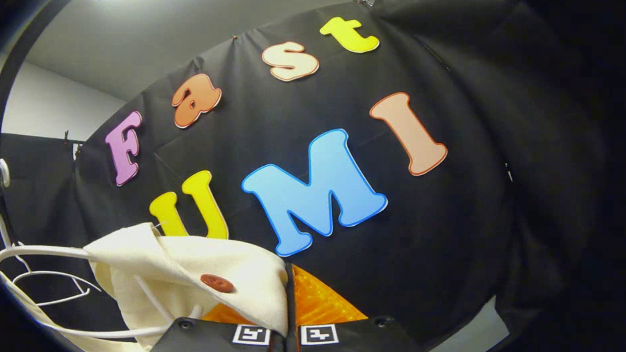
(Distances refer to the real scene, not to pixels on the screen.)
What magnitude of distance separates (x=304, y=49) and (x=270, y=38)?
176 mm

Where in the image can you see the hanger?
(57,252)

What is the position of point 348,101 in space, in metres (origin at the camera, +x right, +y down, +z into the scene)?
(0.118, -0.263, 0.636)

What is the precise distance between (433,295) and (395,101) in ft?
2.490

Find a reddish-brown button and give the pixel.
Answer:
[217, 282]

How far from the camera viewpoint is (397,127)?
2.005ft

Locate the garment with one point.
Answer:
(175, 261)

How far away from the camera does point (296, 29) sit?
27.84 inches

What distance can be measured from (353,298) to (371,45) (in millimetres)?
998

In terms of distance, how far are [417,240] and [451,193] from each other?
20.2cm

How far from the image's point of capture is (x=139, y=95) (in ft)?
2.255

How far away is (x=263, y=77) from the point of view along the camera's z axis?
2.201ft

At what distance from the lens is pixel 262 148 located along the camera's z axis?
622mm

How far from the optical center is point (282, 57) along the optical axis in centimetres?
68.3

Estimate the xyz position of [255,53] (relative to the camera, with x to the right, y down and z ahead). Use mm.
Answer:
(-209, -550, 695)

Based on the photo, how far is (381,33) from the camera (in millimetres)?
680

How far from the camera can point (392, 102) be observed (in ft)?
2.050
